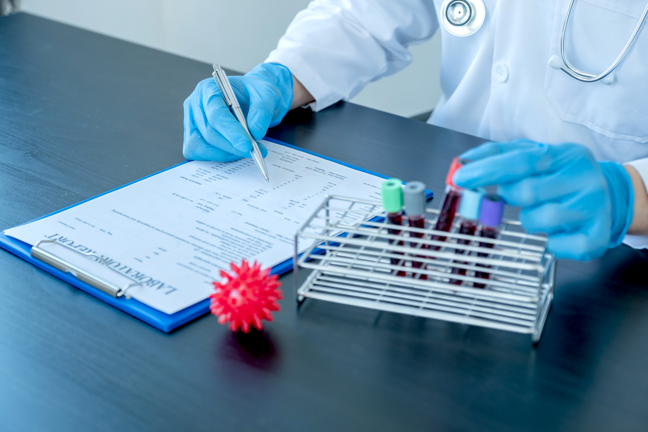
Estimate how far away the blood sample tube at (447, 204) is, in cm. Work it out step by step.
Opposite edges: (460, 159), (440, 241)
Actual size ≈ 6.2 cm
Size in pixels = √((460 - 440)² + (241 - 159)²) = 84 px
Focal length ≈ 1110 px
Distance from the camera = focal length × actual size / size in pixels = 1110 × 6.2 / 84 = 81.9 cm
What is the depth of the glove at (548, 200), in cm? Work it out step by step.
Opposite edges: (462, 154), (626, 233)
Actual size ≈ 13.7 cm
Size in pixels = √((626 - 462)² + (233 - 154)²) = 182 px
Distance from the camera = focal length × actual size / size in pixels = 1110 × 13.7 / 182 = 83.6 cm
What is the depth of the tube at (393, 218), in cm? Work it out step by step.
Opposite edges: (390, 178), (397, 275)
Actual size ≈ 7.2 cm
Size in pixels = √((397 - 390)² + (275 - 178)²) = 97 px
Distance from the camera = focal length × actual size / size in pixels = 1110 × 7.2 / 97 = 82.4 cm
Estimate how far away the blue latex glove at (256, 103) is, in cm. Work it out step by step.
Opposite edges: (183, 104), (291, 104)
Actual size ≈ 10.5 cm
Size in pixels = 291 - 183 = 108 px
Distance from the camera = focal length × actual size / size in pixels = 1110 × 10.5 / 108 = 107.9 cm
